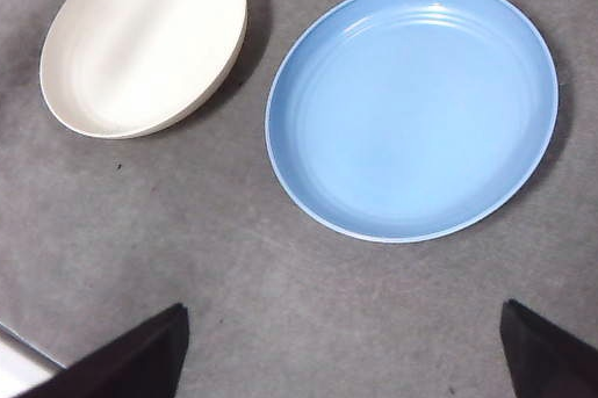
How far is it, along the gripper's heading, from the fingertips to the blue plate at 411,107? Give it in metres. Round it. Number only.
0.27

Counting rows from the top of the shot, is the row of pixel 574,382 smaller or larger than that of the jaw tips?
larger

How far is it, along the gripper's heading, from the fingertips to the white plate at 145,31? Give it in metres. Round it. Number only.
0.39

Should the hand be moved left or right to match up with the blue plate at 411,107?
right

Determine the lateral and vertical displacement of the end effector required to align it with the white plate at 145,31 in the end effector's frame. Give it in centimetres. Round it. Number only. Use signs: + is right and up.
[-18, 4]

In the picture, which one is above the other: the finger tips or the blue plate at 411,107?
the blue plate at 411,107

